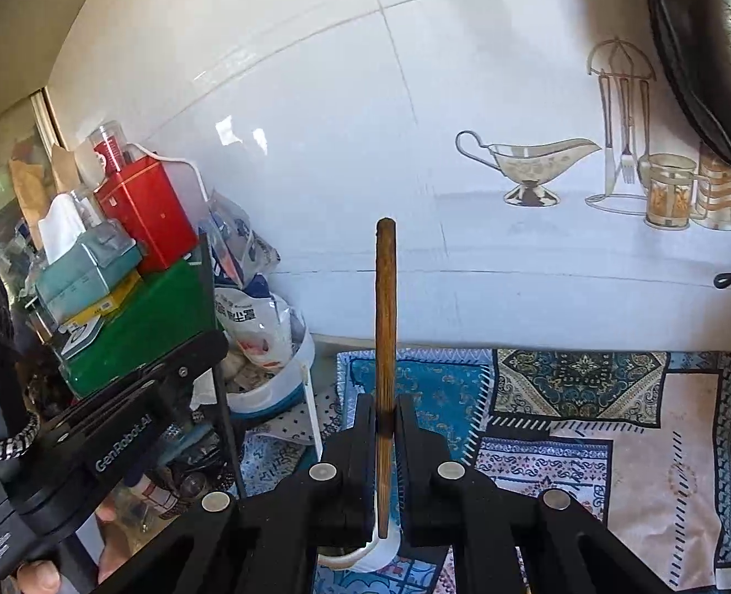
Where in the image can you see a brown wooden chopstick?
(385,315)

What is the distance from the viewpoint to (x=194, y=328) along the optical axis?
0.52m

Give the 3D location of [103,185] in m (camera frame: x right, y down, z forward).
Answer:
(-0.448, -0.199, 0.432)

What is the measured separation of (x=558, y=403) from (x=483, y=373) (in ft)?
0.37

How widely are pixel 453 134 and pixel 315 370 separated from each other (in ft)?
1.36

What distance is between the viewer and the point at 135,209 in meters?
0.44

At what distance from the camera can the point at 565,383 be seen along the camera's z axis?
0.38 metres

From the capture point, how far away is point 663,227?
0.750 ft

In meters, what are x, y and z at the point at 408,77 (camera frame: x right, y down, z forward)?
(0.037, -0.201, 0.262)

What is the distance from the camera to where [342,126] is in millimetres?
322

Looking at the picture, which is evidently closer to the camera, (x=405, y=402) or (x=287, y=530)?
(x=287, y=530)

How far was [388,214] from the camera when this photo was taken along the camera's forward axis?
370mm

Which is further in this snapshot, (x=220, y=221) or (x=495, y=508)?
(x=220, y=221)

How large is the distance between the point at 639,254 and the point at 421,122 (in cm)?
25.3

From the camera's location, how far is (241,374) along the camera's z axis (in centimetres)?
50.0

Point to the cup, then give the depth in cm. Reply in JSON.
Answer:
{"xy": [365, 557], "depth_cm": 24.7}

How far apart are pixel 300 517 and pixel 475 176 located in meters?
0.31

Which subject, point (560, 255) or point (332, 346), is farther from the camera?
point (332, 346)

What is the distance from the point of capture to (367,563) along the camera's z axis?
0.856 ft
